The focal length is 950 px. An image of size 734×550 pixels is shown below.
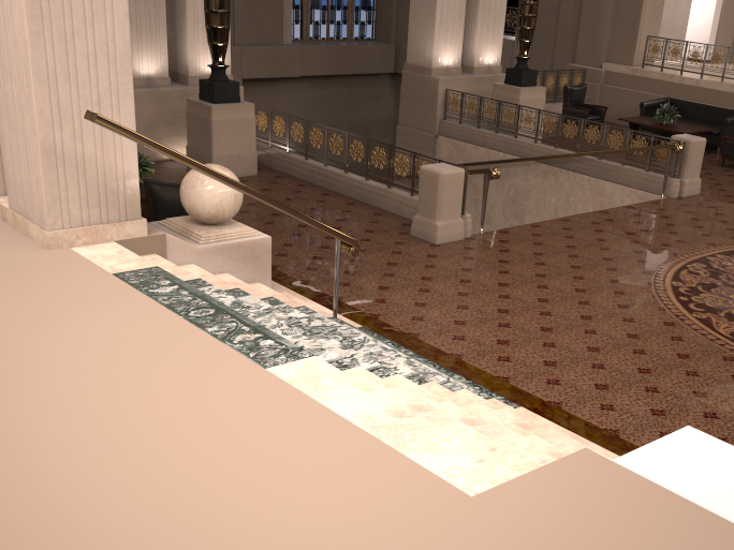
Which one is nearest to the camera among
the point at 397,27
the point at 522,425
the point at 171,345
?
the point at 171,345

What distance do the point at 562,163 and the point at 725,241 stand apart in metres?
4.02

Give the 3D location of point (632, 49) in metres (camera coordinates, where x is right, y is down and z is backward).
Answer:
(5.37, -4.51, -19.61)

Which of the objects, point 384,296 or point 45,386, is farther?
point 384,296

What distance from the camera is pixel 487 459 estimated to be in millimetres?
4207

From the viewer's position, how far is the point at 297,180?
526 inches

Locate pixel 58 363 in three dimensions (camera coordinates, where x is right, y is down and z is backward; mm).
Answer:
(-1596, 467, -4975)

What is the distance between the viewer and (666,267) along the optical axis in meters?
10.5

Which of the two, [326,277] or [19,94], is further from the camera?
[326,277]

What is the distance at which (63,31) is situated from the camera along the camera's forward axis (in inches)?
255

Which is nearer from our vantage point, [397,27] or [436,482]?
[436,482]

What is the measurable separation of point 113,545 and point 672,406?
486 cm

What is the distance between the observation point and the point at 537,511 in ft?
12.5

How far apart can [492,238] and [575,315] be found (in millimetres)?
2507

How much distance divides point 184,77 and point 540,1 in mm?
9914

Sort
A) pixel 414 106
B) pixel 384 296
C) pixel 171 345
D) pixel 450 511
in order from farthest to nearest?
pixel 414 106 → pixel 384 296 → pixel 171 345 → pixel 450 511

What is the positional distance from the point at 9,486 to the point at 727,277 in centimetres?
846

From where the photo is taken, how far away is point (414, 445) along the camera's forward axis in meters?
4.30

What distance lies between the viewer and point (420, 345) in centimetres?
797

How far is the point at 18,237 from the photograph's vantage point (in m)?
6.99

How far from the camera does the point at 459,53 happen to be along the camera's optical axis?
17.5m

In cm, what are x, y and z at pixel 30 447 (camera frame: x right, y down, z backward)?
(-146, 75, -413)

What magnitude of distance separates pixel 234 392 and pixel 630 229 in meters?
8.26
